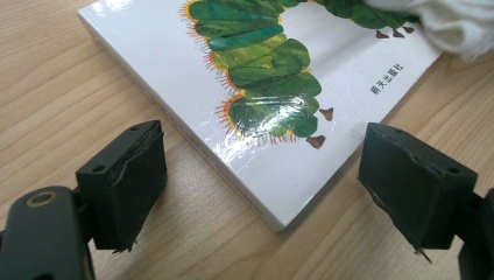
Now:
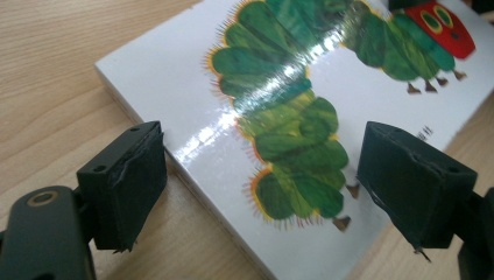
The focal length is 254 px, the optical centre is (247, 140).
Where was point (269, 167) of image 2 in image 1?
[242, 93]
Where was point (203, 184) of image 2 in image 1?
[176, 109]
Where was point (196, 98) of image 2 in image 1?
[170, 34]
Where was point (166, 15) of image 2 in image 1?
out of view
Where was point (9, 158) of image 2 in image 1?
[9, 103]
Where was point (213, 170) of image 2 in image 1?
[186, 96]
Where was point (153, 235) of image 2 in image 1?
hidden
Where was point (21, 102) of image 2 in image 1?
[19, 57]
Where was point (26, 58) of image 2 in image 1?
[23, 22]
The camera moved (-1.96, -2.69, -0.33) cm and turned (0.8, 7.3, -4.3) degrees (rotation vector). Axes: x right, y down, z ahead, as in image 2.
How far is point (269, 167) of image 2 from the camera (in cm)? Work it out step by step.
In image 1: (242, 93)
Lens distortion: small
With the camera's turn undone = (242, 93) rotated by (-0.8, -7.3, 4.3) degrees = (213, 95)
Shift in y = 95 − 167 = -72 px
Pixels from centre = 95 − 140 = -45 px
Depth = (focal length × move down − pixels from centre × move ahead) ÷ shift = (254 × (-2.69) − (-45) × (-0.33)) ÷ (-72) = (-683.26 − 14.85) ÷ (-72) = -698.11 ÷ (-72) = 9.7 cm
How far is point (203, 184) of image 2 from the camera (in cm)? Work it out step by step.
In image 1: (176, 109)
Lens distortion: small
With the camera's turn undone = (176, 109) rotated by (-0.8, -7.3, 4.3) degrees = (142, 105)
Shift in y = 105 − 184 = -79 px
Pixels from centre = 105 − 140 = -35 px
Depth = (focal length × move down − pixels from centre × move ahead) ÷ shift = (254 × (-2.69) − (-35) × (-0.33)) ÷ (-79) = (-683.26 − 11.55) ÷ (-79) = -694.81 ÷ (-79) = 8.8 cm
